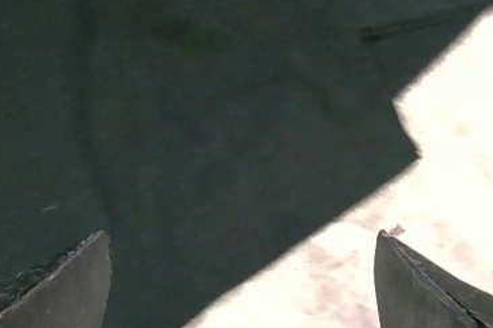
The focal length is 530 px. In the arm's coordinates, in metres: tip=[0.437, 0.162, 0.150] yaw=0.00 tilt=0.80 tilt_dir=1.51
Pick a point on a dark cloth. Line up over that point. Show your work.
Dark cloth: pixel (160, 56)
Going straight down, the gripper lands at: (236, 197)
Gap right in the image ≈ -0.039 m
Gap up in the image ≈ 0.073 m
Image right, in the arm's axes = (cos(yaw), sin(yaw)) = (cos(0.00), sin(0.00)) = (1.000, 0.000)
Image up, in the arm's axes = (-sin(yaw), cos(yaw)) = (0.000, 1.000)
Move = gap right × image right + gap up × image up = -0.039 × (1.000, 0.000) + 0.073 × (0.000, 1.000) = (-0.039, 0.073) m
Goal = tip + move = (0.437, 0.162) + (-0.039, 0.073) = (0.398, 0.235) m
Length of the move = √((-0.039)² + 0.073²) = 0.083 m
Lined up before the move (within 0.02 m)? 0.083 ≥ 0.02, so no
